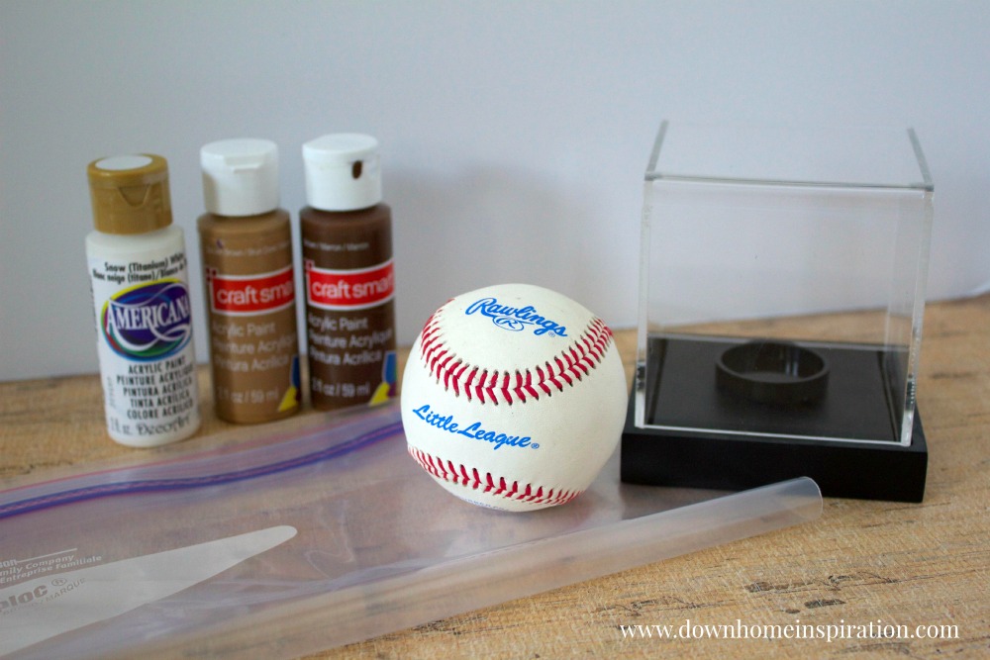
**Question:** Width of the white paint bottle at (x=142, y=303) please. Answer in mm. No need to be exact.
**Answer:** 34 millimetres

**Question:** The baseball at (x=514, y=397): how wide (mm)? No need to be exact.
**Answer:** 74 millimetres

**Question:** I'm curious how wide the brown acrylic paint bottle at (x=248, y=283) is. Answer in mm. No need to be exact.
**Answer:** 34 millimetres

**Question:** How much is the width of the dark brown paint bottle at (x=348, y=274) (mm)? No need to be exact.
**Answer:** 33 millimetres

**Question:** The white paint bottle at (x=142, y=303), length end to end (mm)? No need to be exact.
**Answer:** 107 millimetres

